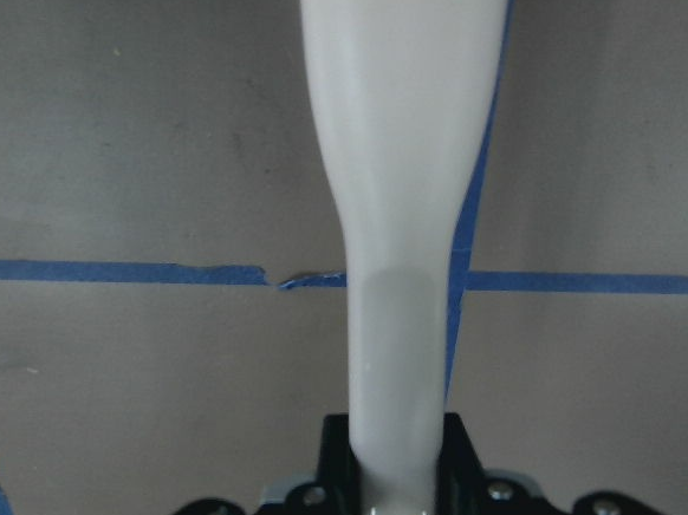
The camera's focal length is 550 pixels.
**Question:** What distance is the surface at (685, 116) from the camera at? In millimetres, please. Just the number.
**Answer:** 208

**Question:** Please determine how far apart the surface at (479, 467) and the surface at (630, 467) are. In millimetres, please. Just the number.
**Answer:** 231

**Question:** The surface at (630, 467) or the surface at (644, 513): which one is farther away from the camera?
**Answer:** surface at (630, 467)

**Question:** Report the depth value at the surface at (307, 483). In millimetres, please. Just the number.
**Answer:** 117

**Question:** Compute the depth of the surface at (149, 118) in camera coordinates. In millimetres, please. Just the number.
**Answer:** 208

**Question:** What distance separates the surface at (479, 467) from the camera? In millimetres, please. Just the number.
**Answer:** 126

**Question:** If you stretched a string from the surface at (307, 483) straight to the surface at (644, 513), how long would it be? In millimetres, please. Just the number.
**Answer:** 66

